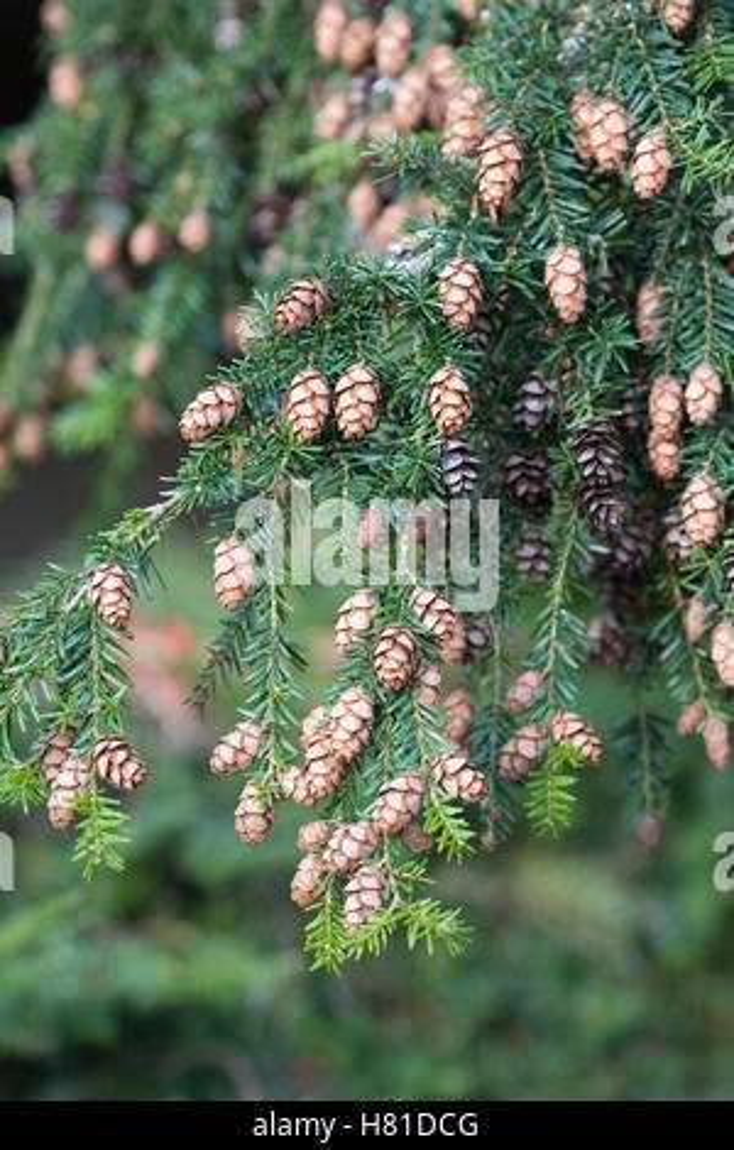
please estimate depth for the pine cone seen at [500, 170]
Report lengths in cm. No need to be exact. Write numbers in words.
forty-three centimetres
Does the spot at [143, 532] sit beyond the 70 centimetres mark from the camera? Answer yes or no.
no
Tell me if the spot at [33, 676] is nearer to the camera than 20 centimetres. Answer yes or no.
no
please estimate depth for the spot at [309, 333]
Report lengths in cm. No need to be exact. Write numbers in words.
forty-three centimetres
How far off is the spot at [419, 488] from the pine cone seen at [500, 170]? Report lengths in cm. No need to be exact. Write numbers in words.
nine centimetres
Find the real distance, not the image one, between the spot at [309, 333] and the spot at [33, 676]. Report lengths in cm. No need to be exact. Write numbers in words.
eleven centimetres
